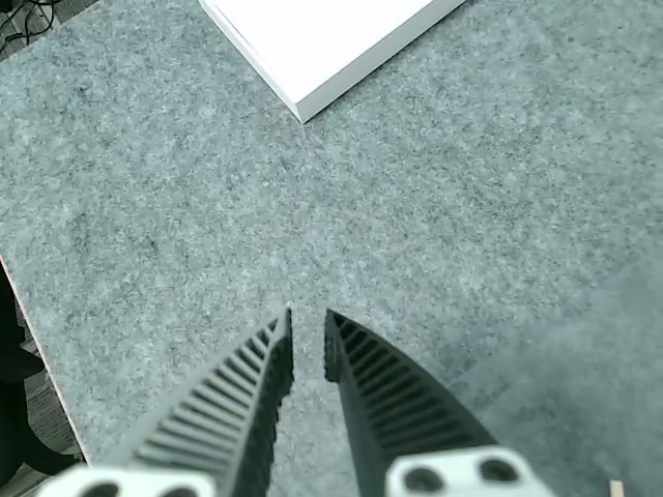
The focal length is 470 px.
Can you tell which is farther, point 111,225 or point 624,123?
point 111,225

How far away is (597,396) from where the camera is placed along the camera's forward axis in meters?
0.20

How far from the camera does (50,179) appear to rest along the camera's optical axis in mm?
265

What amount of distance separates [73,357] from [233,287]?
0.09m

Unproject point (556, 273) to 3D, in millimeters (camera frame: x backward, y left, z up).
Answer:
(-219, -106, -11)

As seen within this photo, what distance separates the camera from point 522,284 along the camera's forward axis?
0.22 m

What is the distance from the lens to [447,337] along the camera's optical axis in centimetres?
21.9

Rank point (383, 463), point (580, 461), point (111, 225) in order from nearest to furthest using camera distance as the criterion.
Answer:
point (383, 463), point (580, 461), point (111, 225)

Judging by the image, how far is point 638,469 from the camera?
0.645 feet

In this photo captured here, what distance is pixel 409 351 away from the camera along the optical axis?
220 millimetres

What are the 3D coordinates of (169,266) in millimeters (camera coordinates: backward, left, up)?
(-245, 84, -9)

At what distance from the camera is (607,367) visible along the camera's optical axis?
0.21 meters

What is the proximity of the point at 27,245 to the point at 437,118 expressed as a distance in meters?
0.23

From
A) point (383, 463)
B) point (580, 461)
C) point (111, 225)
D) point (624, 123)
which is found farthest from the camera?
point (111, 225)

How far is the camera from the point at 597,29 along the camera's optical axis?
0.805ft

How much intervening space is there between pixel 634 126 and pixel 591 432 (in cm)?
14.7

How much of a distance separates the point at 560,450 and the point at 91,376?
22.2 centimetres

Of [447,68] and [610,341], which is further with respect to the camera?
[447,68]

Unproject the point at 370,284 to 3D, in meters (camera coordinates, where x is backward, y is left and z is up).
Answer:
(-0.229, -0.020, -0.017)

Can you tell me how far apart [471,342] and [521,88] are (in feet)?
0.43

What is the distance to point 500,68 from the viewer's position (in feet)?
0.81

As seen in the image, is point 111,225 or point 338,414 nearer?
point 338,414

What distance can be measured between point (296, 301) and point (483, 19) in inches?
7.17
